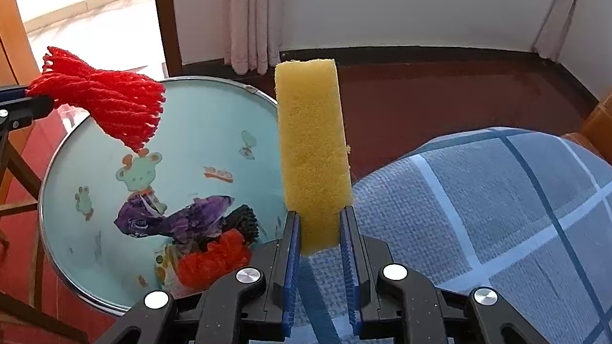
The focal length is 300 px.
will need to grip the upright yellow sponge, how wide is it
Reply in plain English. The upright yellow sponge has a width of 0.030 m.
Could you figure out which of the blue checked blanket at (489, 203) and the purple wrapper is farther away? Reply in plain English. Of the pair the blue checked blanket and the purple wrapper, the one farther out is the purple wrapper.
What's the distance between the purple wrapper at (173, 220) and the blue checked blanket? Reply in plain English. A string stretched from the purple wrapper to the blue checked blanket would measure 0.319 m.
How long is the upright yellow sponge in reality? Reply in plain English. Judging from the image, the upright yellow sponge is about 0.087 m long.
